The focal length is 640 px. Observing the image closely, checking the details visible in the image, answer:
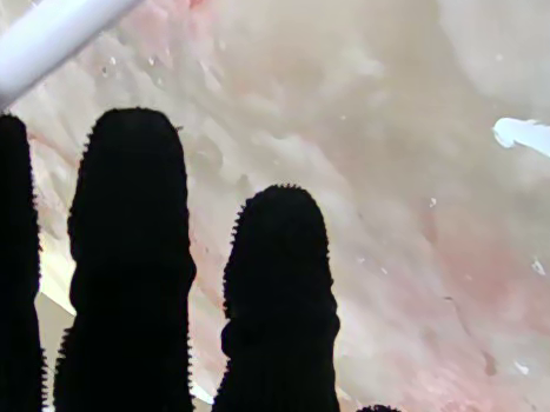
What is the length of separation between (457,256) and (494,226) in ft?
0.069

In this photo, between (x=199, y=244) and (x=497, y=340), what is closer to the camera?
(x=497, y=340)

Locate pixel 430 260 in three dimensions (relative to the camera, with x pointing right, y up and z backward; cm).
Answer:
(5.4, -2.1, -25.9)

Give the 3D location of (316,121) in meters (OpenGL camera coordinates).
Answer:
(0.013, 0.030, -0.262)

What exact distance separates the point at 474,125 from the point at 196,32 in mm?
122

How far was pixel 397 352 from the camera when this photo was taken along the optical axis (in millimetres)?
306

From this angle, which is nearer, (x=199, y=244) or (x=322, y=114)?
(x=322, y=114)

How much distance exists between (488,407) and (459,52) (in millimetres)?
148

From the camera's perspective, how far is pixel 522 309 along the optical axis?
242mm

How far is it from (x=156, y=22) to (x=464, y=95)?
0.474 ft

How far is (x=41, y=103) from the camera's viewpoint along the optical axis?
1.460ft

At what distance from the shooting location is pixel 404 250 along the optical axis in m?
0.266

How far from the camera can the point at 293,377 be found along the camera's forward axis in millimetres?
118

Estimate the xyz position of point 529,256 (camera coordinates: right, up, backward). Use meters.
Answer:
(0.075, -0.017, -0.228)

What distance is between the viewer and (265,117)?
282mm

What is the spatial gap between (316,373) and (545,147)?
11.5 cm

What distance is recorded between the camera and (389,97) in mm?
231

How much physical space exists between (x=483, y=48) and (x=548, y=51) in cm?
1.7

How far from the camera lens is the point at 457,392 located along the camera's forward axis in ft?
0.952

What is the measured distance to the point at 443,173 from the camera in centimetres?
23.4

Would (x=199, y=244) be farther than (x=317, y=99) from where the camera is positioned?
Yes
